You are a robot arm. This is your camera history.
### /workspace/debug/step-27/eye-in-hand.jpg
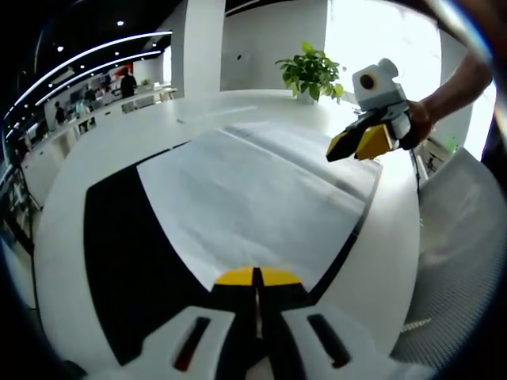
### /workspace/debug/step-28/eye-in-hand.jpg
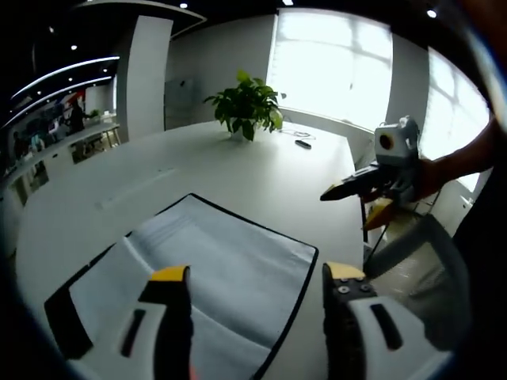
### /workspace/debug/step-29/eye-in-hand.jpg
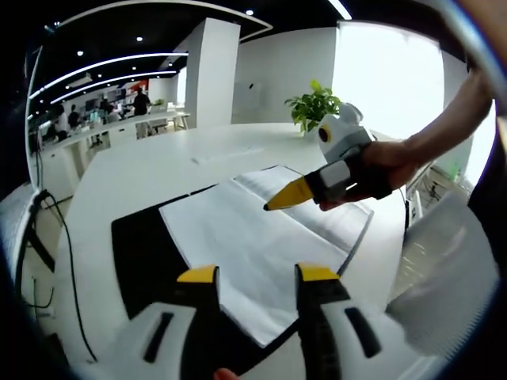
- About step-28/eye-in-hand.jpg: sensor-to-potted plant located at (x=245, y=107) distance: 72 centimeters
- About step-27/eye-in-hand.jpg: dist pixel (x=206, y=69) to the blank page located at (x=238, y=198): 298 centimeters
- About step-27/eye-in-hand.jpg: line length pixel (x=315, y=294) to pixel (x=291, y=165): 17 centimeters
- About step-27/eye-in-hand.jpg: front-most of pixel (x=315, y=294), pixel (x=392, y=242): pixel (x=315, y=294)
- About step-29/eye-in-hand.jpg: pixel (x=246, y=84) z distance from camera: 302 centimeters
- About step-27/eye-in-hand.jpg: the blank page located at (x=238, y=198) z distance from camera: 18 centimeters
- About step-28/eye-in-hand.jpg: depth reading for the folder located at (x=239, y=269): 22 centimeters
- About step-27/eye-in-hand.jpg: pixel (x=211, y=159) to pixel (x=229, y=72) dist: 362 centimeters
